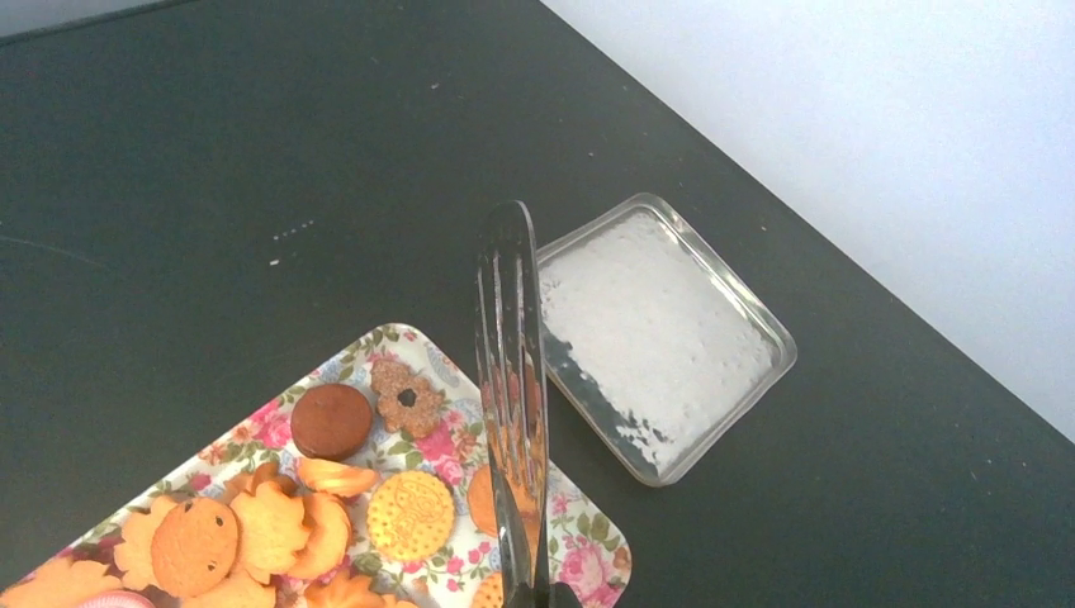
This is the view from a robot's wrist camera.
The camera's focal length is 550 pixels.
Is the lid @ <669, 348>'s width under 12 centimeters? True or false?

false

